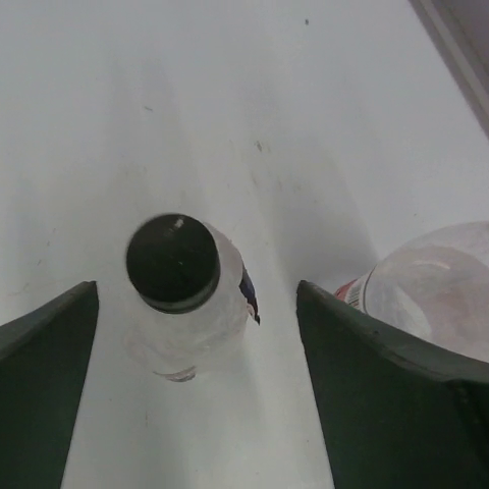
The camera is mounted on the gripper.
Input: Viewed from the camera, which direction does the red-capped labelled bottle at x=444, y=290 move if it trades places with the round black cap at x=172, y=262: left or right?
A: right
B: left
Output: B
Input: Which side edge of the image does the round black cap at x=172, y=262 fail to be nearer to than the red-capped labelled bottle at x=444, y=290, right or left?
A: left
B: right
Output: B
